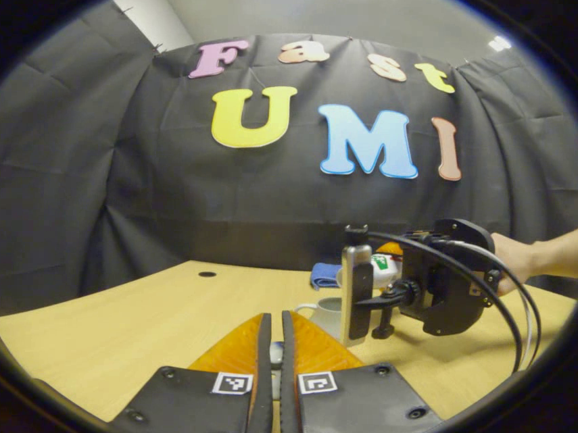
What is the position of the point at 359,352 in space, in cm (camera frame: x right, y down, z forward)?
(11.9, 24.6, 26.9)

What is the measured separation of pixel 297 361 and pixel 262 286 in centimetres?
54.5

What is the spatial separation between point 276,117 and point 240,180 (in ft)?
1.04

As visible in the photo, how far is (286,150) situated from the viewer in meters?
0.74

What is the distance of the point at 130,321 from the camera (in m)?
0.28

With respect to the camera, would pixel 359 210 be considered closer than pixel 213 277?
No

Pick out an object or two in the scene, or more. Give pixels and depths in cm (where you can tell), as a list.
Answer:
- teapot lid (277, 354): 7.7 cm
- folded blue cloth (324, 274): 62.4 cm
- bottle (382, 269)

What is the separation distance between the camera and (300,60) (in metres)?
0.77

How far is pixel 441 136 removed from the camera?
72.8 centimetres

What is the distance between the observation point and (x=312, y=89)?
761 millimetres

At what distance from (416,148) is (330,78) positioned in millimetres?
506

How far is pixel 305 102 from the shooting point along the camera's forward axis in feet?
2.48

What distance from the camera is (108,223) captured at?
671 mm

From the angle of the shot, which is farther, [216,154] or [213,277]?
[216,154]

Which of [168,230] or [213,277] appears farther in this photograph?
[168,230]

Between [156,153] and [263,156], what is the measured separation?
45.7 centimetres

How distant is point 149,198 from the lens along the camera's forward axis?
0.73 metres

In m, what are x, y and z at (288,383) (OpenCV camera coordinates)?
(0.001, 0.066, 0.054)
